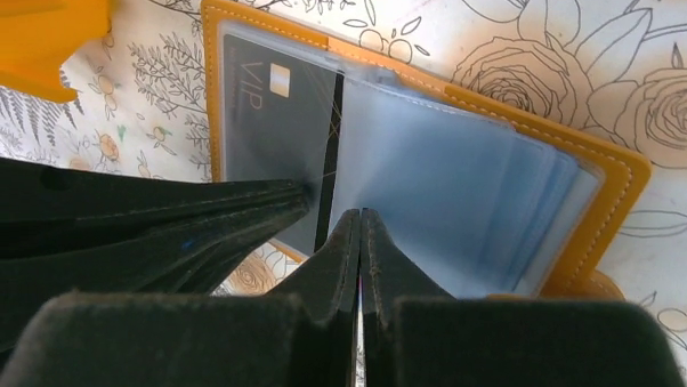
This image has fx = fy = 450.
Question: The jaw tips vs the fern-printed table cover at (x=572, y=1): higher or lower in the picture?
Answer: lower

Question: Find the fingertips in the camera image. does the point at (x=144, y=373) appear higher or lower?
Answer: lower

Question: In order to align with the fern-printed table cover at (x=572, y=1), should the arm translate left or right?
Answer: right

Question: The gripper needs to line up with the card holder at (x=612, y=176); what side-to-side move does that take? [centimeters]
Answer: right: 6.8 cm

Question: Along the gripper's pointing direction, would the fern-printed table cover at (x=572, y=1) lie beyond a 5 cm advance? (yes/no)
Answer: no

